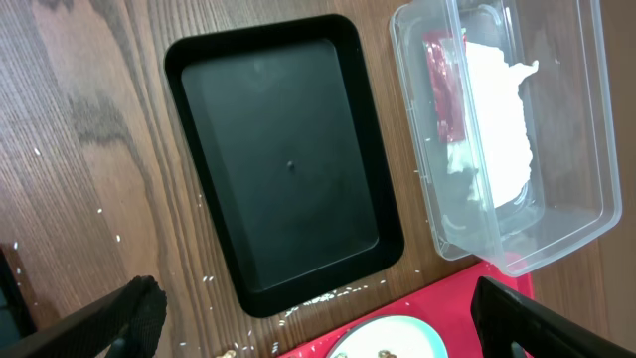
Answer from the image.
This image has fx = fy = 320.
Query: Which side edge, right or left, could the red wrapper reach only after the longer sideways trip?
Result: left
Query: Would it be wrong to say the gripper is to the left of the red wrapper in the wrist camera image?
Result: no
